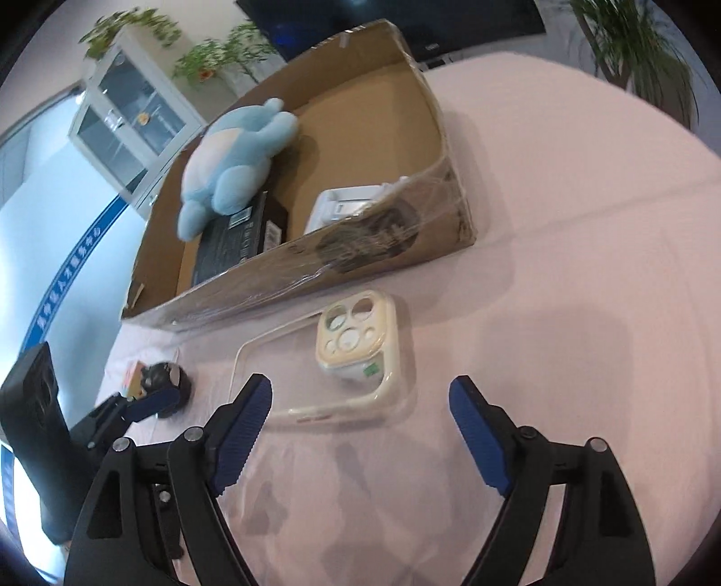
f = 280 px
Point (x=202, y=230) and point (x=230, y=149): distance in inches? Answer in JSON. Answer: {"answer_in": 3.6}
Distance from camera: which is greater, point (x=230, y=149) or point (x=524, y=328)? Answer in JSON. Answer: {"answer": "point (x=230, y=149)"}
Point (x=512, y=260) is how far from the camera in inches? Answer in JSON. Answer: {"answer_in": 5.8}
